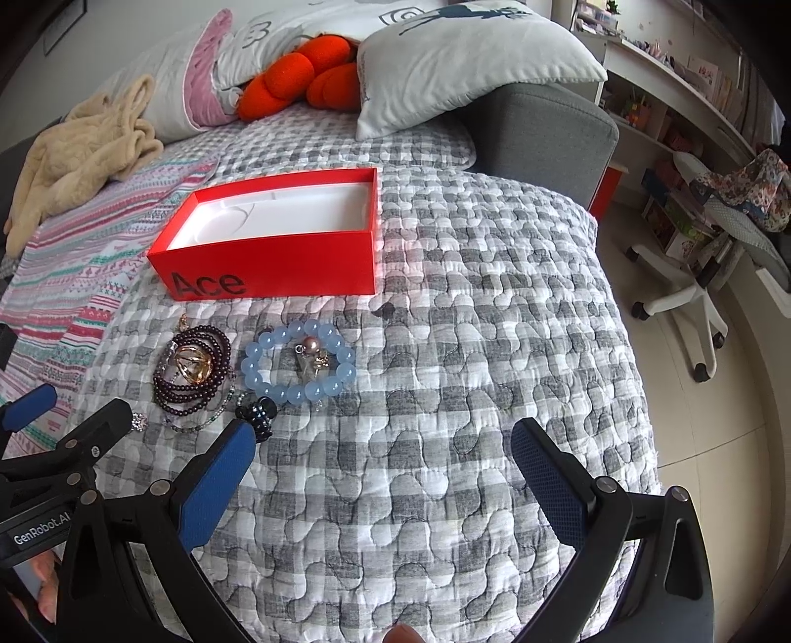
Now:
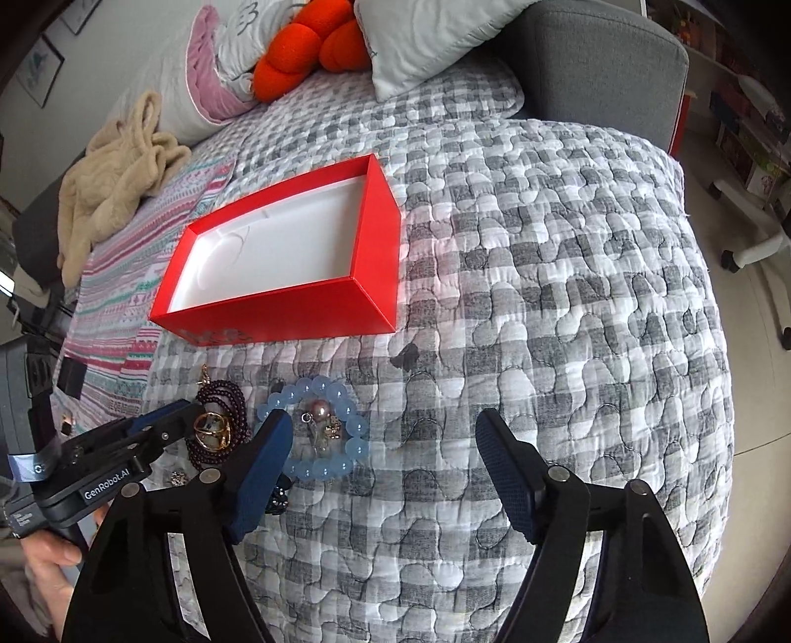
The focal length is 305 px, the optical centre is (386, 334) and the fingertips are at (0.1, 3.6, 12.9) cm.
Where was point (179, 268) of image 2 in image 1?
[179, 223]
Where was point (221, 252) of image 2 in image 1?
[223, 219]
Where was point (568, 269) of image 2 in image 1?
[502, 268]
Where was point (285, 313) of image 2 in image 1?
[285, 268]
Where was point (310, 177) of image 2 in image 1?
[320, 174]
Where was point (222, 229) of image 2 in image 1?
[226, 202]
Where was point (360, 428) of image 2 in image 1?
[350, 356]
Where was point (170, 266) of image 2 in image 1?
[170, 220]
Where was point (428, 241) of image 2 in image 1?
[399, 240]
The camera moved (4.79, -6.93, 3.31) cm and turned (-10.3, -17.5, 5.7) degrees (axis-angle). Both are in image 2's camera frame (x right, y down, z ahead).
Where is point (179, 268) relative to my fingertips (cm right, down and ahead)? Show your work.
In image 1: (179, 223)
Lens distortion: too large to triangulate
Depth ≈ 20.8 cm
Right of the camera ≈ -17.4 cm
Down from the camera ≈ -5.5 cm
From the fingertips = (right, down, depth) - fingertips = (-17.4, -5.5, 20.8) - (0.1, 3.6, 12.9) = (-17.5, -9.1, 7.9) cm
Between the fingers? no
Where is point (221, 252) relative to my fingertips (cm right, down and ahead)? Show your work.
In image 1: (223, 219)
Lens distortion: too large to triangulate
Depth ≈ 21.2 cm
Right of the camera ≈ -13.3 cm
Down from the camera ≈ -6.6 cm
From the fingertips = (right, down, depth) - fingertips = (-13.3, -6.6, 21.2) - (0.1, 3.6, 12.9) = (-13.4, -10.2, 8.3) cm
Between the fingers? no
